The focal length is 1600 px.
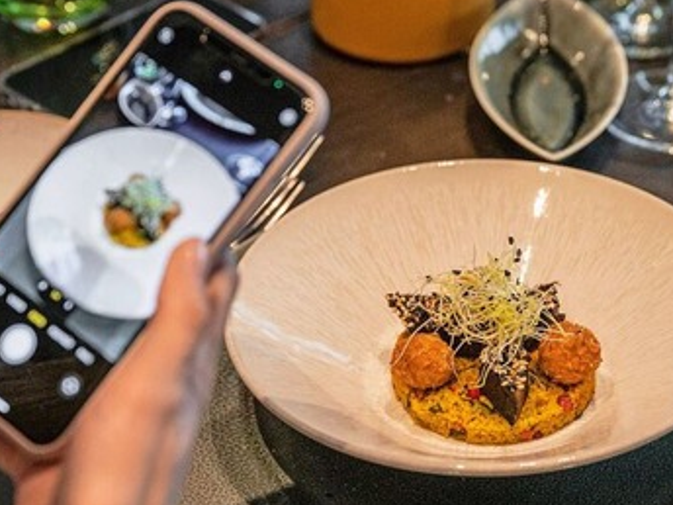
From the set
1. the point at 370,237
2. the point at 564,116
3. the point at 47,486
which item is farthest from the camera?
the point at 564,116

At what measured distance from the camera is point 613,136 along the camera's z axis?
3.57 feet

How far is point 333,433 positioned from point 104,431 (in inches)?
5.0

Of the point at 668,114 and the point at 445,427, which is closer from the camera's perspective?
the point at 445,427

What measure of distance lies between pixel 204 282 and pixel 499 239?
27 cm

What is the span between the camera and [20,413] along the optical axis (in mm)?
776

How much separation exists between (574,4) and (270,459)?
0.47 meters

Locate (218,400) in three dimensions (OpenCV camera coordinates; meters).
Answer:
(-0.06, 0.08, 0.85)

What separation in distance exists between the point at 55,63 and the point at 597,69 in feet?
1.26

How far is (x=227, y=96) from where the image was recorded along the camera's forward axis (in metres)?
0.81

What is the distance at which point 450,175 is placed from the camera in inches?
37.3

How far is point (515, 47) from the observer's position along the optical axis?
1136 mm

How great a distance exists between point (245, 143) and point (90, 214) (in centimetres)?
9

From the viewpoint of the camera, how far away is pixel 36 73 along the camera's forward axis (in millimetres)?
1137

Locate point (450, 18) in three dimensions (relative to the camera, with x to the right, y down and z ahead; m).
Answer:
(0.08, -0.17, 1.15)

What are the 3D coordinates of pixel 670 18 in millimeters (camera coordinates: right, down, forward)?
(255, -179, 1219)

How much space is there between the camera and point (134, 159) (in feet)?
2.68

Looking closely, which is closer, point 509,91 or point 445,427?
point 445,427

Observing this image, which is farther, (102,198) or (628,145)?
(628,145)

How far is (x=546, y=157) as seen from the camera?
103 centimetres

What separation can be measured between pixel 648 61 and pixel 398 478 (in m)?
0.50

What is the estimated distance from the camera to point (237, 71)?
0.81m

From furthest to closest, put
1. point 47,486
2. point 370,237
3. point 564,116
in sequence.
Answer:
point 564,116 > point 370,237 > point 47,486
